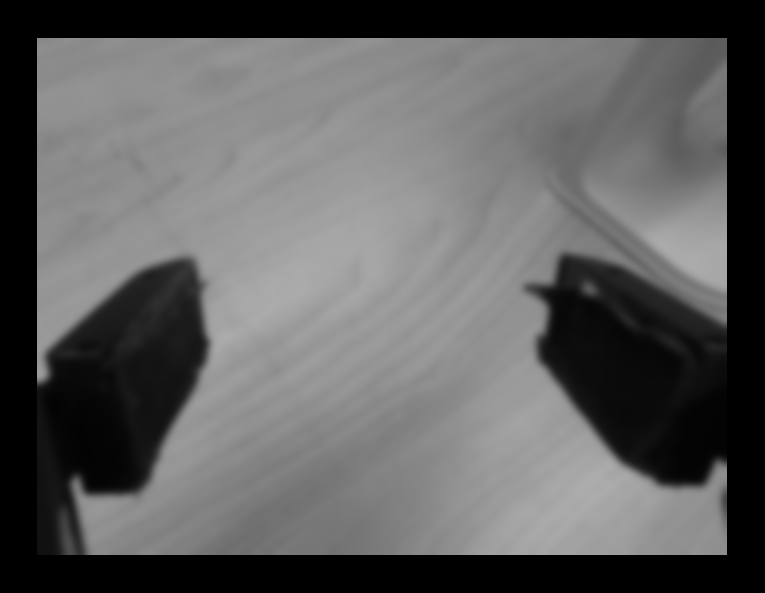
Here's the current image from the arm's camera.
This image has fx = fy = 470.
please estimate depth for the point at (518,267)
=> 24.6 cm
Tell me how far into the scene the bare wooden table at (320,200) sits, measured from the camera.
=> 24.9 cm
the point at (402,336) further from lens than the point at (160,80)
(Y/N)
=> N
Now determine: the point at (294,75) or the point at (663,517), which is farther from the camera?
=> the point at (294,75)
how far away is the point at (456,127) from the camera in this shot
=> 29.5 cm
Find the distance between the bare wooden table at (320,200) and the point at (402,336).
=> 8.8 cm
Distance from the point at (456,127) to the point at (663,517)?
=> 22.8 cm
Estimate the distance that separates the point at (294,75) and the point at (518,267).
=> 18.9 cm
